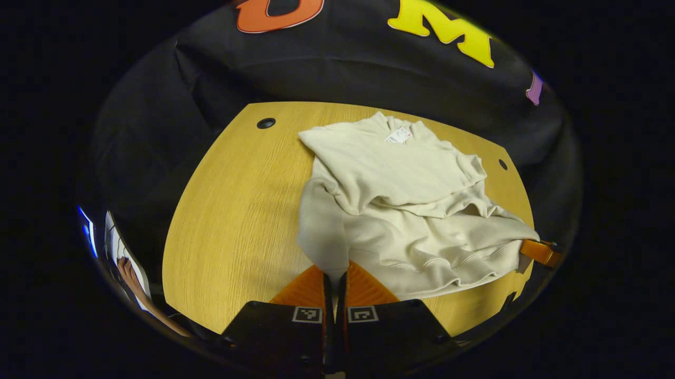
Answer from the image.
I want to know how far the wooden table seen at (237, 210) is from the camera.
~0.23 m

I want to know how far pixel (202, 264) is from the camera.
~0.17 m

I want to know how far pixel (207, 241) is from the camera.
~0.19 m

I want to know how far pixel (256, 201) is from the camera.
~0.24 m

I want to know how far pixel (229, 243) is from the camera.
~0.20 m

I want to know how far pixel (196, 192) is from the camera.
~0.24 m

